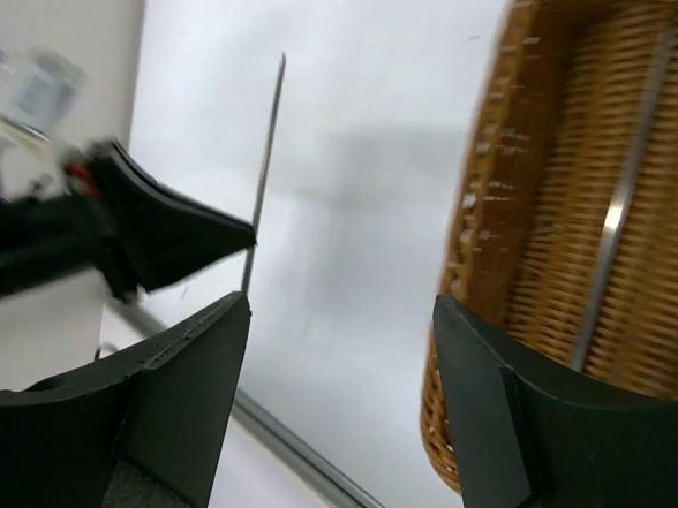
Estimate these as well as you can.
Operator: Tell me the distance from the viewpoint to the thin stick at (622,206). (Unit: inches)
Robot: 9.2
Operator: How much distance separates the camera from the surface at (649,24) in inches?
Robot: 8.8
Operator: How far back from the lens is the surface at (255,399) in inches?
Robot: 19.4
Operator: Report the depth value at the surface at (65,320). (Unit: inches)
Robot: 31.0
